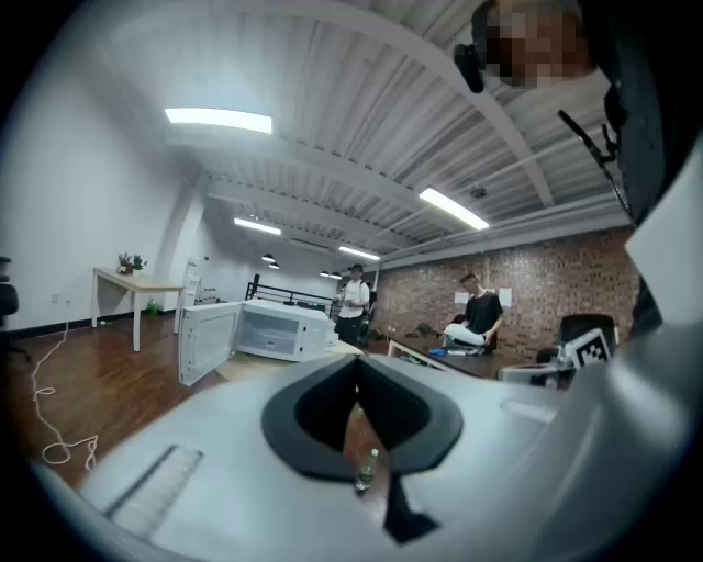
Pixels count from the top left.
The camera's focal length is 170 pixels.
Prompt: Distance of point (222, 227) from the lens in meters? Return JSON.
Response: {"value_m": 4.00}

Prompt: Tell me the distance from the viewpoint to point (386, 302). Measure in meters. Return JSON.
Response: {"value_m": 5.26}

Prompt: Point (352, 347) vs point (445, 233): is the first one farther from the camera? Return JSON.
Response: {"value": false}

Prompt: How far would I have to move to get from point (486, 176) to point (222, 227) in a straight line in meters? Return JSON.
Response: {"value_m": 6.07}

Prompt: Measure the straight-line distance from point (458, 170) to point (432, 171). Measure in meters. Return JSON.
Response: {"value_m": 0.36}

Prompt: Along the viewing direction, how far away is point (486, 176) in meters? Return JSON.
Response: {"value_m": 1.70}

